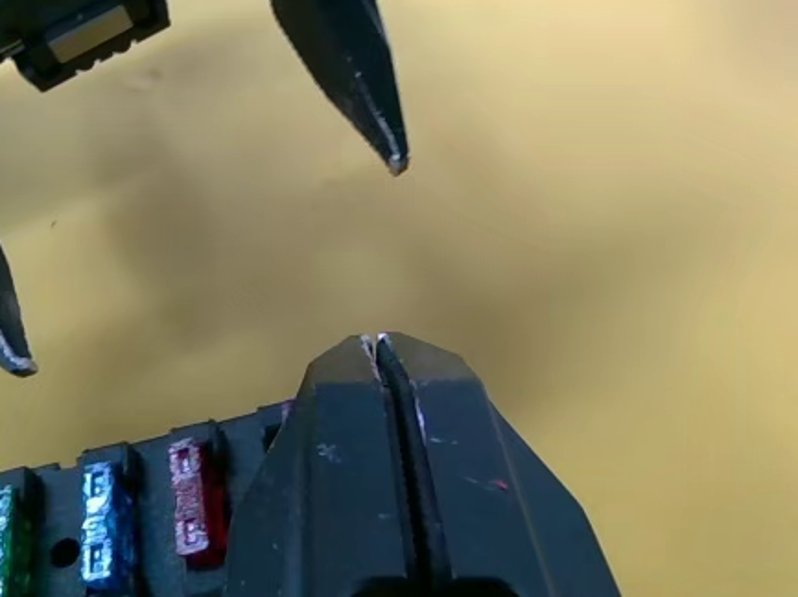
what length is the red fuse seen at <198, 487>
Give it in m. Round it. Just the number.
0.02
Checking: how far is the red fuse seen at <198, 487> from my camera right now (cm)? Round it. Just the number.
11
